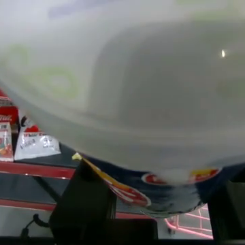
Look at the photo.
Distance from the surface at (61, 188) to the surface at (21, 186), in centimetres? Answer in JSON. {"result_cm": 18.3}
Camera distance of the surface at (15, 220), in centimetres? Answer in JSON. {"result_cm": 107.3}
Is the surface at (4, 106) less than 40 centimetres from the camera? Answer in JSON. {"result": false}
